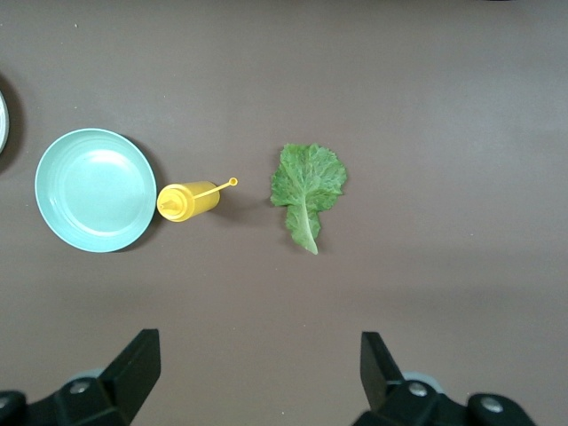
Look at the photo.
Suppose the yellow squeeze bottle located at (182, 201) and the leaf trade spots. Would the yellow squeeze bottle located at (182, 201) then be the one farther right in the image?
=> yes
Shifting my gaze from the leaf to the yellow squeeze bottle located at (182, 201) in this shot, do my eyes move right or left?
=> left
